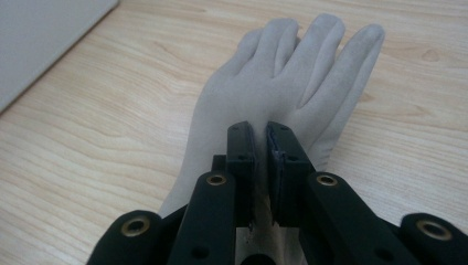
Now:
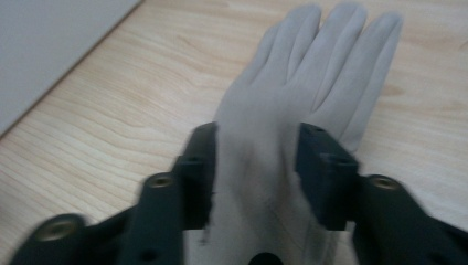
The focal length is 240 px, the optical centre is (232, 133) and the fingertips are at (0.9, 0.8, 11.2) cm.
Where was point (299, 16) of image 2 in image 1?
[281, 24]
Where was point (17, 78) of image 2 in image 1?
out of view
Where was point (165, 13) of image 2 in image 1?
[141, 18]
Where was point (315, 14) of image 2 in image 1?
[293, 27]
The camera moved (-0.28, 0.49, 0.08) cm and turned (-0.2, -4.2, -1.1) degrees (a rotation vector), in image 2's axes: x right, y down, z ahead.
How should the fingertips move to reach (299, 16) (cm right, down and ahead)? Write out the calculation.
Match in image 1: (281, 24)
Lens distortion: small
With the camera's turn undone = (281, 24) rotated by (0.2, 4.2, 1.1) degrees = (302, 22)
Shift in y = 22 - 16 = 6 px, too small to triangulate
Estimated depth: about 17.3 cm
Right of the camera = (x - centre x) * depth / focal length = (299 - 232) * 17.3 / 240 = 4.8 cm
Down from the camera = (y - centre y) * depth / focal length = (16 - 133) * 17.3 / 240 = -8.4 cm
From the fingertips = (right, down, depth) - fingertips = (4.8, -8.4, 17.3) - (0.9, 0.8, 11.2) = (3.9, -9.2, 6.1) cm
Between the fingers? no
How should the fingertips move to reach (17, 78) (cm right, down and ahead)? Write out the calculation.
Match in image 1: out of view, so can't triangulate
Estimated depth: about 18.4 cm
Right of the camera: about -16.7 cm
Down from the camera: about -4.2 cm
From the fingertips = (right, down, depth) - fingertips = (-16.7, -4.2, 18.4) - (0.9, 0.8, 11.2) = (-17.6, -5.0, 7.2) cm
Between the fingers? no
